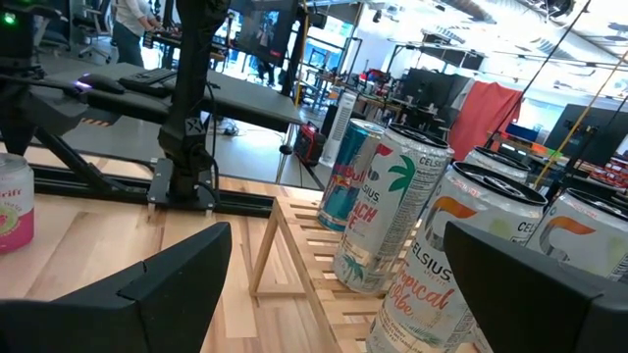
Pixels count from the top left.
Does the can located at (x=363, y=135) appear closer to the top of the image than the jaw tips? Yes.
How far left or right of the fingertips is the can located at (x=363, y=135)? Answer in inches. 1.8in right, approximately.
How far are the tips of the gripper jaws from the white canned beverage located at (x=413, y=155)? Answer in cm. 16.5cm, roughly.
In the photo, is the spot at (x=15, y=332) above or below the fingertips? In the photo, the spot at (x=15, y=332) is below the fingertips.
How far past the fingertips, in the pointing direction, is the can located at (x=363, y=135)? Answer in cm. Approximately 25.2cm.
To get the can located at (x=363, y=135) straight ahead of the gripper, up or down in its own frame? Move the gripper down.
